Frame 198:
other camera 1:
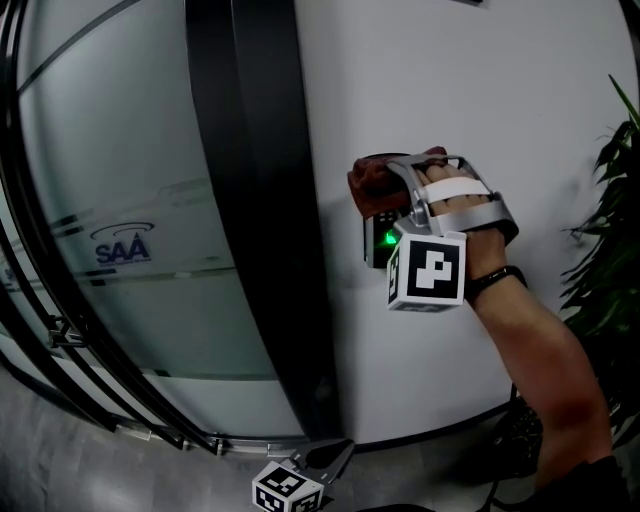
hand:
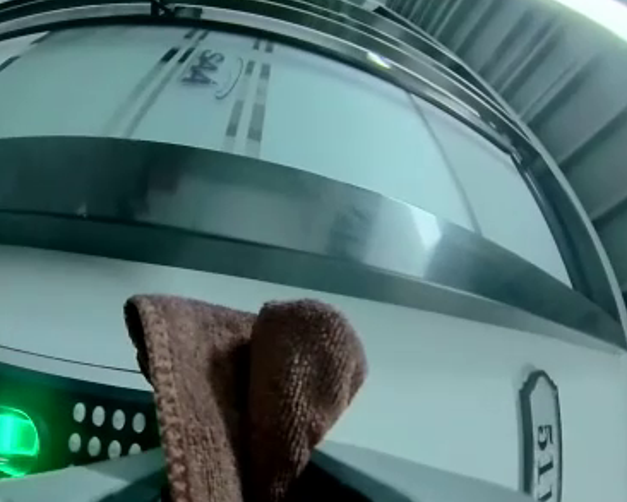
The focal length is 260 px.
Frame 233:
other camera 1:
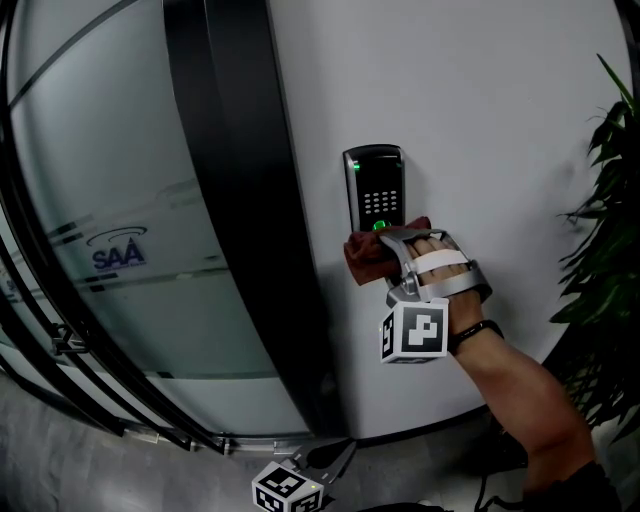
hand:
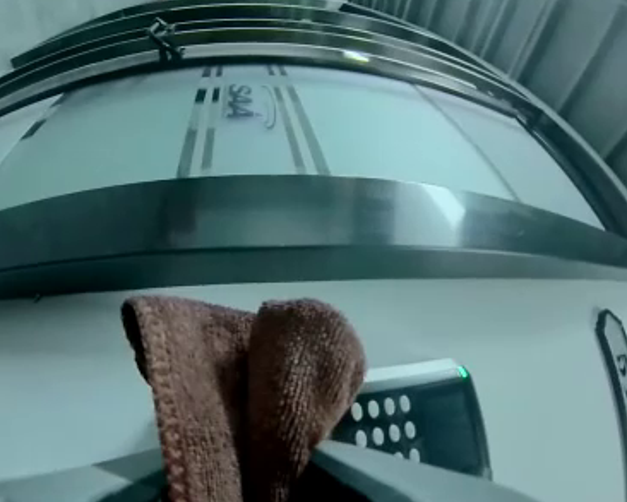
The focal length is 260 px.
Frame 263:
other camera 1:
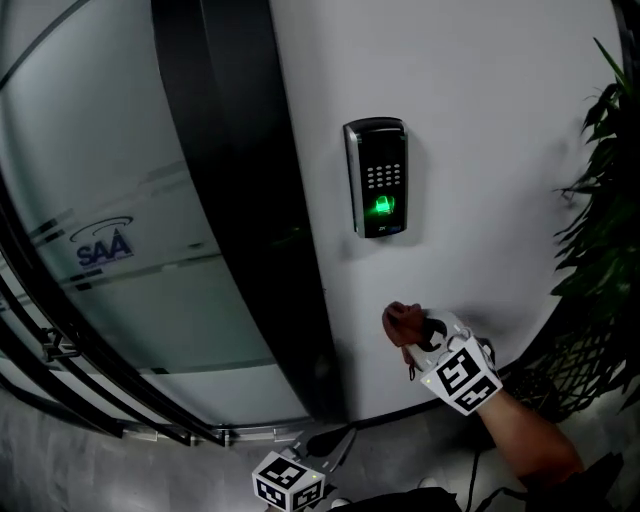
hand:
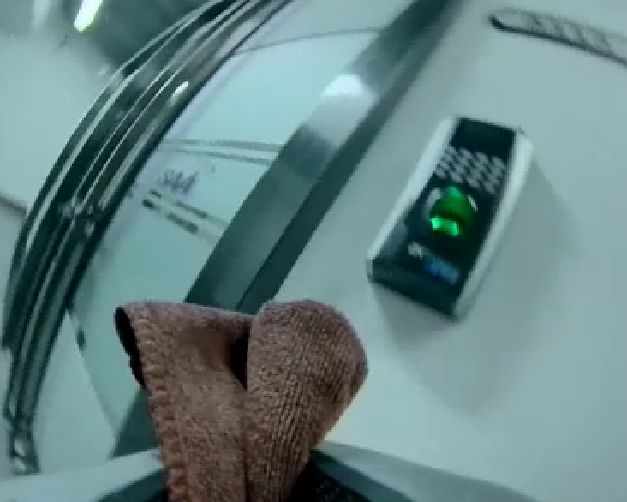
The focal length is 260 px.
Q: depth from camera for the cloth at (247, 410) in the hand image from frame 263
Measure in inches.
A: 2.5 in
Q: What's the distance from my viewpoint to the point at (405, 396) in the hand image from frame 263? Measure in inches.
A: 7.1 in
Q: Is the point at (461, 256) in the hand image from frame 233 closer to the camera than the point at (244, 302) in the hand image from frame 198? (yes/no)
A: No
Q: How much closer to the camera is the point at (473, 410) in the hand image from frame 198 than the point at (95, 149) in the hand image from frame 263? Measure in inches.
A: 42.9 in
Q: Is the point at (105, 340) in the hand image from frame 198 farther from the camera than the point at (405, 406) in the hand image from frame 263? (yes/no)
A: No
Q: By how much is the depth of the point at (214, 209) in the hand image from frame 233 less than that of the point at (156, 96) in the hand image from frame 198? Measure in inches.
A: 6.7 in
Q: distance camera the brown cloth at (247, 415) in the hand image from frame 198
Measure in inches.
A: 2.6 in
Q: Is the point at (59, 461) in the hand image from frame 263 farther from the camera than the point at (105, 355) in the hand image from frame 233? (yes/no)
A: Yes
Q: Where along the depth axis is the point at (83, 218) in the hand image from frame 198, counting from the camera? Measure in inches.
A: 4.4 in
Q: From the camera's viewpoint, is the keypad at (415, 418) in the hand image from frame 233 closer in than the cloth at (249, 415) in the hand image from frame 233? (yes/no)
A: No
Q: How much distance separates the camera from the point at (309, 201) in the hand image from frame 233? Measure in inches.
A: 7.8 in
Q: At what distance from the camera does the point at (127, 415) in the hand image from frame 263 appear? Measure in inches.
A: 13.7 in
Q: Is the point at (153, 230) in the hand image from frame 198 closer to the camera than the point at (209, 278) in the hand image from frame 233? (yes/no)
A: Yes
